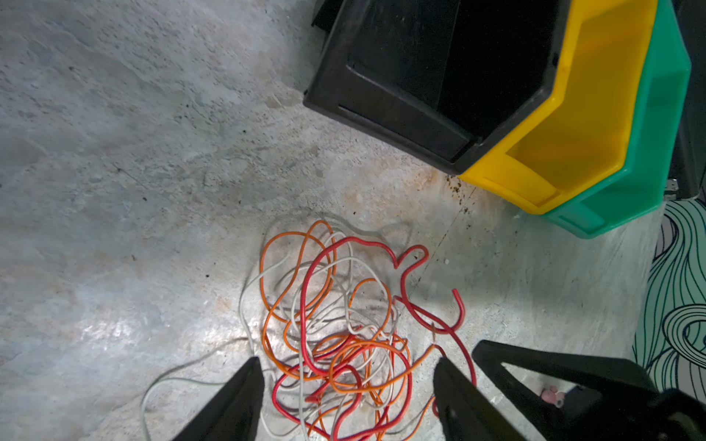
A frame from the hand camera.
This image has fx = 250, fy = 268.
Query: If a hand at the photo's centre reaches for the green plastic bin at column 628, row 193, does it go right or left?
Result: right
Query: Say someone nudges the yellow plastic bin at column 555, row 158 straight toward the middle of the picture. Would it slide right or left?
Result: left
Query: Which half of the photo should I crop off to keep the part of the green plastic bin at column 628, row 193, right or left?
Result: left
